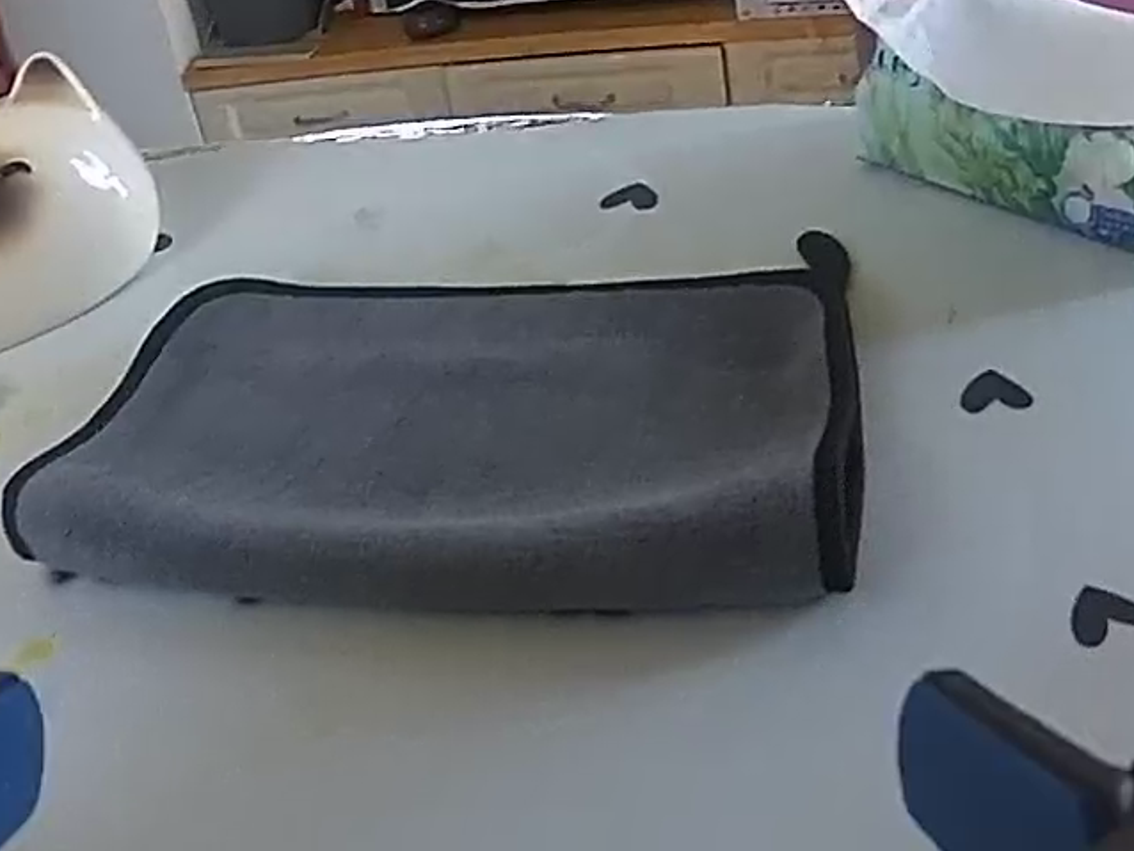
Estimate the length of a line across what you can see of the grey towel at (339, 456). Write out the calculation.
True size ~ 29.7 cm
Endpoints: (12, 483), (857, 414)
Size in pixels = sqrt((857 - 12)**2 + (483 - 414)**2) = 848 px
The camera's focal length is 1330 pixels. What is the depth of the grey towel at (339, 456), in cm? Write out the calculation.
Depth = focal length * true size / size in pixels = 1330 * 29.7 / 848 = 46.6 cm
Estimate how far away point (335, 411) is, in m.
0.505
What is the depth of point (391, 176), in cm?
68.7
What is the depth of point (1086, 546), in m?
0.383
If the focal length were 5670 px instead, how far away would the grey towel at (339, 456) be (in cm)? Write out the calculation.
Depth = focal length * true size / size in pixels = 5670 * 29.7 / 848 = 198.6 cm
